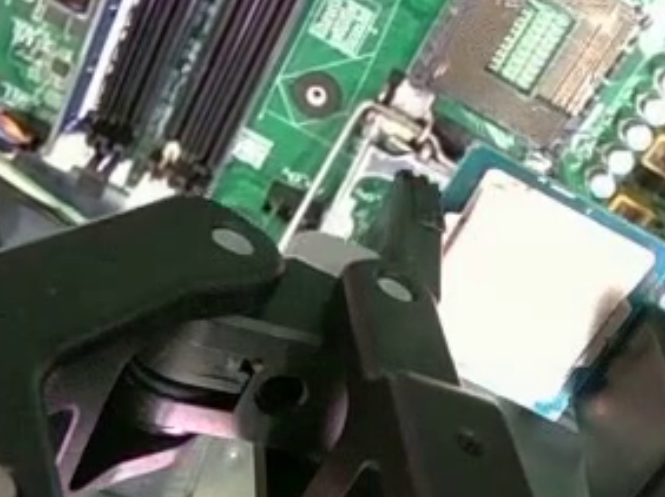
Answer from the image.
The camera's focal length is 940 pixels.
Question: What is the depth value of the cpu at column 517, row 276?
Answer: 14.9 cm.

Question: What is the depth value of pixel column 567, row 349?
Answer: 15.4 cm.

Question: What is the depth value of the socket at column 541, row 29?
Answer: 22.0 cm.

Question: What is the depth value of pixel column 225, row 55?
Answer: 22.9 cm.

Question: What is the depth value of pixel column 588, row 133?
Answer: 22.9 cm.

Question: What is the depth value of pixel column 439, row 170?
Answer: 23.5 cm.

